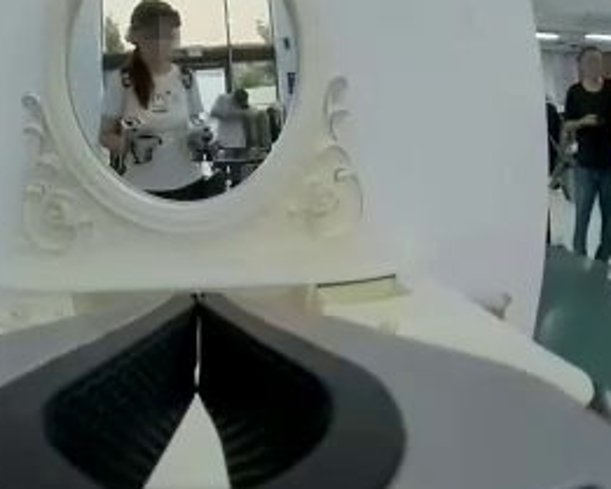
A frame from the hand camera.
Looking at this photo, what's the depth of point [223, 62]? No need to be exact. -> 58 cm
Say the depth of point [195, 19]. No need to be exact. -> 54 cm
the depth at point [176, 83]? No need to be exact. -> 57 cm
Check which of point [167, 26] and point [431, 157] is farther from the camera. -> point [431, 157]
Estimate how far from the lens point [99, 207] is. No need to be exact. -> 58 cm
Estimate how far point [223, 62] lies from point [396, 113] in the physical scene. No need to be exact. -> 36 cm
